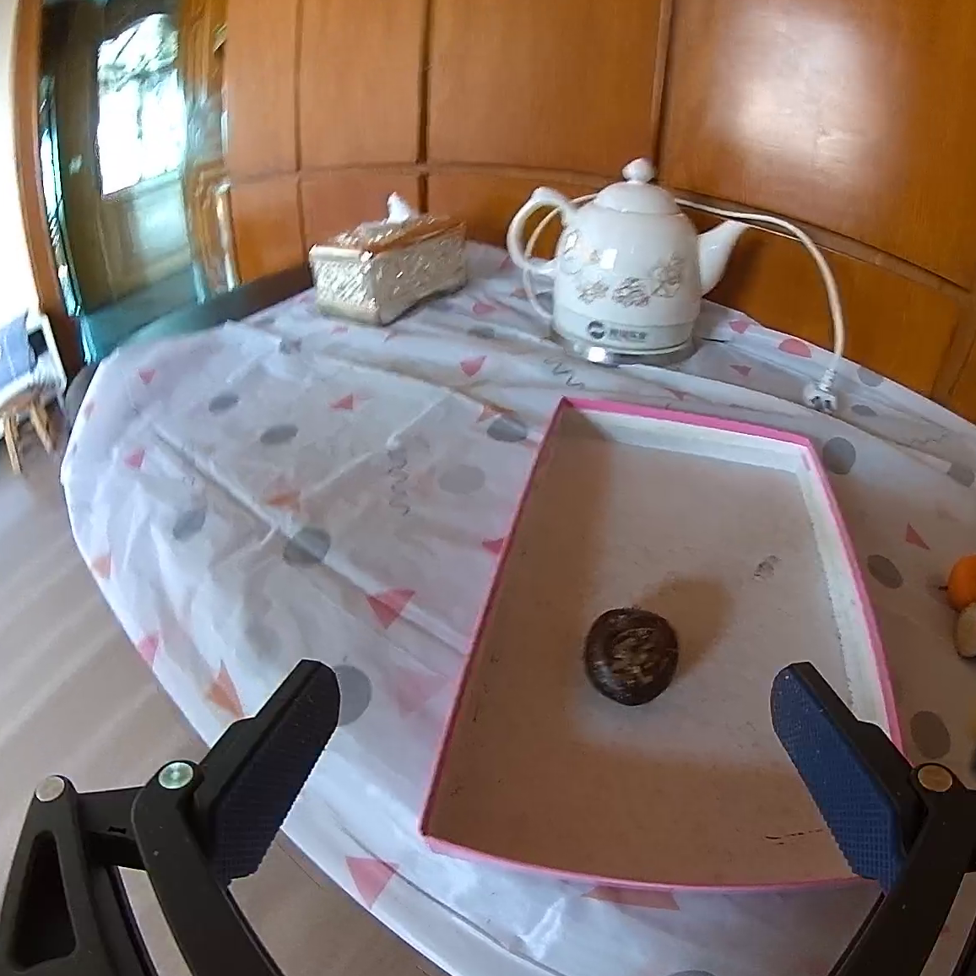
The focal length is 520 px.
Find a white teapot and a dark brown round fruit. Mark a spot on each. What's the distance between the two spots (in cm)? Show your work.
White teapot: at (631, 272), depth ≈ 42.7 cm
Dark brown round fruit: at (631, 656), depth ≈ 21.3 cm
Offset across the image ≈ 27.8 cm
Depth offset = 42.7 - 21.3 = 21.4 cm
Total distance = √(offset across the image² + depth offset²) = √(27.8² + 21.4²) = 35.1 cm
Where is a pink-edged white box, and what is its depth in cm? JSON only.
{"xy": [706, 523], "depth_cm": 31.4}
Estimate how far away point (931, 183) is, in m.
0.336
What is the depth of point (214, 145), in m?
1.415
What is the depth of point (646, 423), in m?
0.366
